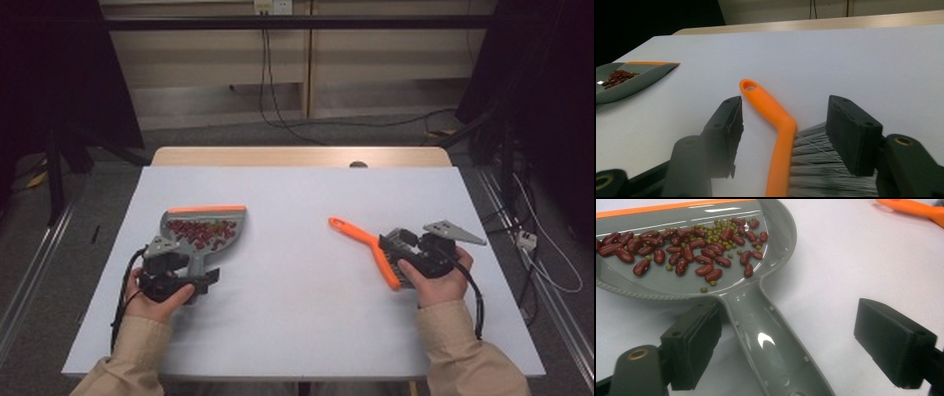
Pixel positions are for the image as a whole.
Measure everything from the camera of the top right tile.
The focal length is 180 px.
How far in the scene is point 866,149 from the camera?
0.229 ft

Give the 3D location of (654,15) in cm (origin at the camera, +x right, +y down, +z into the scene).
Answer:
(-54.5, -39.3, 83.8)

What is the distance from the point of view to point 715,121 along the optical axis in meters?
0.078

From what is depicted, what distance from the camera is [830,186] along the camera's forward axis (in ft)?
0.395

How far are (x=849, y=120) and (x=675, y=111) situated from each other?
24.2 centimetres

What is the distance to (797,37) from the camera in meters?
0.323

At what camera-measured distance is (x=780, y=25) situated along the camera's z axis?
438mm

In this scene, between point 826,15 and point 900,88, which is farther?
point 826,15

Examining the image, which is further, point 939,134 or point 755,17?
point 755,17

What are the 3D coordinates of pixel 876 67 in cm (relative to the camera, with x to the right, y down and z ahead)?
(13.1, -3.7, 21.8)

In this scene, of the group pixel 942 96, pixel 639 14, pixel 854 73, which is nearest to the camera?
pixel 942 96

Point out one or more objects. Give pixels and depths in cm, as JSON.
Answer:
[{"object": "orange brush", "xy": [776, 123], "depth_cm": 17.6}]

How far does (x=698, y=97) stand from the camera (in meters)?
0.261

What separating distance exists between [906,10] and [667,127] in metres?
1.446

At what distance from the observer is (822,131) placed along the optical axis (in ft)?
0.501

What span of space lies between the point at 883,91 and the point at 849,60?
69 mm

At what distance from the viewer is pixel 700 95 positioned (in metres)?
0.263

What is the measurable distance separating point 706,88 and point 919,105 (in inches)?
10.25
